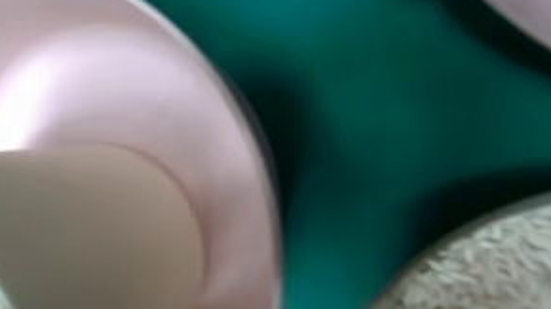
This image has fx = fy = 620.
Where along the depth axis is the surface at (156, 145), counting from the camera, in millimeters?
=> It's about 153 millimeters away.
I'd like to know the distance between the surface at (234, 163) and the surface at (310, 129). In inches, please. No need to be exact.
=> Straight line: 1 inch.
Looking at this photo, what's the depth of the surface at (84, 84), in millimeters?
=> It's roughly 156 millimeters from the lens.
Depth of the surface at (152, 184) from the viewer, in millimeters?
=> Close to 139 millimeters.
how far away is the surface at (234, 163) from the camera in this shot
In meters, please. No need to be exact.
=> Around 0.15 meters.
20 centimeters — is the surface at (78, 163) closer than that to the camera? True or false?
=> True.
